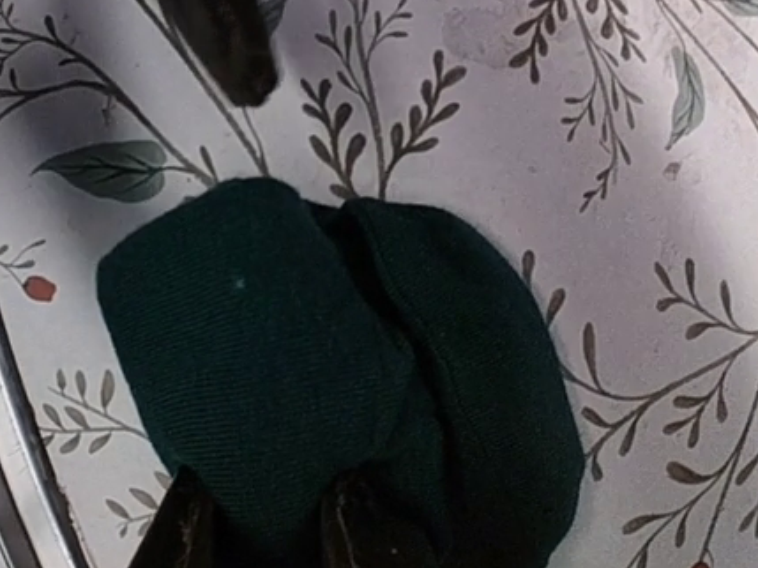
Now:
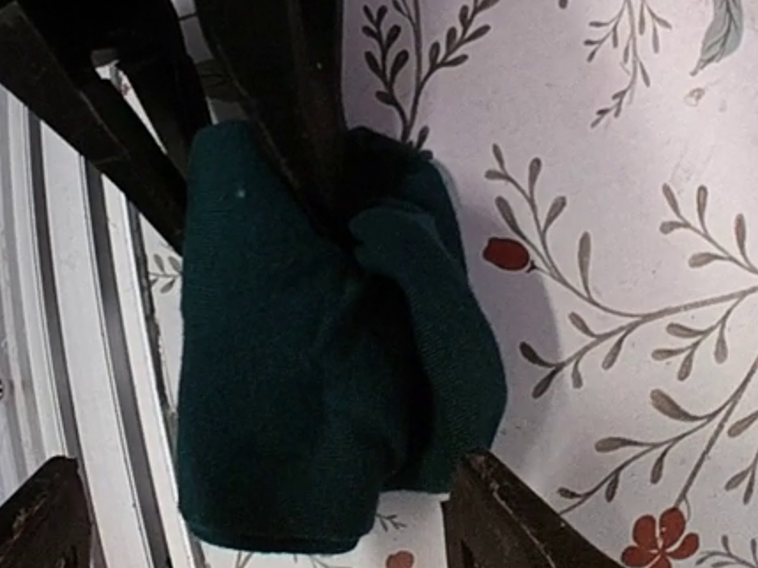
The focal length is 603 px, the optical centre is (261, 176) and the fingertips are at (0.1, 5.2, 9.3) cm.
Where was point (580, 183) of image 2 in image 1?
[576, 272]
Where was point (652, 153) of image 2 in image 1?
[641, 232]
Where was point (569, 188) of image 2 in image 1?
[566, 279]
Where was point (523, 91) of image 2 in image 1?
[505, 177]
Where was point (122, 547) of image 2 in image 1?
out of view
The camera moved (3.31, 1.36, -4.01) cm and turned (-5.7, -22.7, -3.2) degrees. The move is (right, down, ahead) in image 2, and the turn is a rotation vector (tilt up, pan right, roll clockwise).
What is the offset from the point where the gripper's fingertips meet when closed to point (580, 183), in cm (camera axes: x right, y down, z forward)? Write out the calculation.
In image 1: (576, 272)
Lens distortion: significant, but it mostly cancels in the depth
Without the rotation = (576, 272) rotated by (5.7, 22.7, 3.2) degrees = (969, 267)
Disparity in x = 969 - 580 = 389 px
Pixels from centre = 969 - 261 = 708 px
Depth = (focal length * move right - pixels from centre * move ahead) / disparity = (603 * 3.31 - 708 * (-4.01)) / 389 = (1995.93 - (-2839.08)) / 389 = 4835.01 / 389 = 12.4 cm
Right of the camera: about 7.3 cm
Down from the camera: about 0.1 cm
Offset = (right, down, depth) - fingertips = (7.3, 0.1, 12.4) - (0.1, 5.2, 9.3) = (7.2, -5.1, 3.1) cm
Would the fingertips close on that exact spot? no
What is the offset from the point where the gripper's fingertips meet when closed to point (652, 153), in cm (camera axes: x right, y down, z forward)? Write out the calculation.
In image 1: (641, 232)
Lens distortion: significant, but it mostly cancels in the depth
Without the rotation = (641, 232) rotated by (5.7, 22.7, 3.2) degrees = (1108, 222)
Disparity in x = 1108 - 652 = 456 px
Pixels from centre = 1108 - 261 = 847 px
Depth = (focal length * move right - pixels from centre * move ahead) / disparity = (603 * 3.31 - 847 * (-4.01)) / 456 = (1995.93 - (-3396.47)) / 456 = 5392.4 / 456 = 11.8 cm
Right of the camera: about 9.0 cm
Down from the camera: about -0.5 cm
Offset = (right, down, depth) - fingertips = (9.0, -0.5, 11.8) - (0.1, 5.2, 9.3) = (8.9, -5.7, 2.5) cm
Would the fingertips close on that exact spot? no
